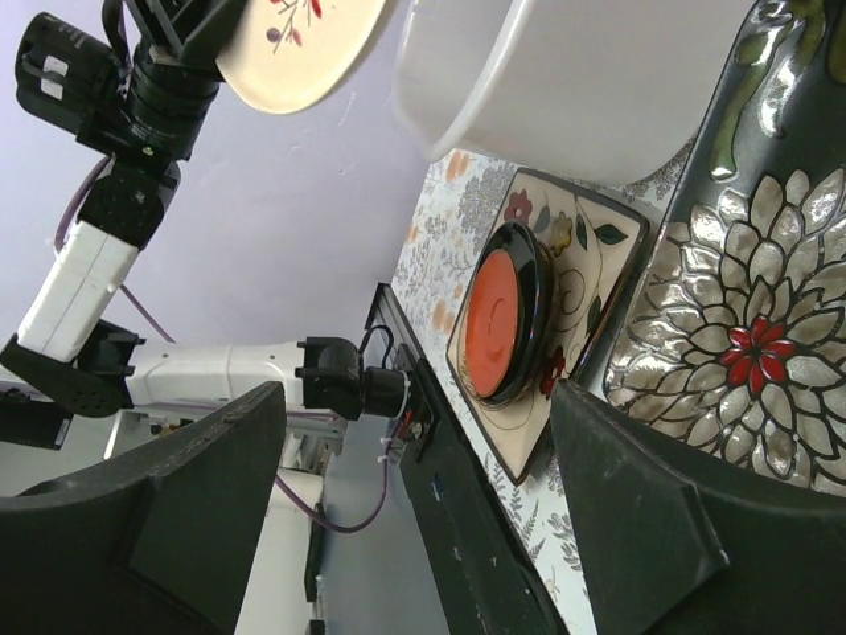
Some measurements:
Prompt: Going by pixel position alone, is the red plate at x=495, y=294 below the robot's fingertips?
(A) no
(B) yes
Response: (A) no

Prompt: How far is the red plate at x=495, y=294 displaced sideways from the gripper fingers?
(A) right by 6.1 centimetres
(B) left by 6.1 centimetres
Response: (A) right by 6.1 centimetres

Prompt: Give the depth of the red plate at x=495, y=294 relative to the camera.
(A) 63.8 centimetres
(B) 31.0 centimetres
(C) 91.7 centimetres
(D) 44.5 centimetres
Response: (D) 44.5 centimetres

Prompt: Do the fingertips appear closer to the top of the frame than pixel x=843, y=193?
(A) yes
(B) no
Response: (B) no

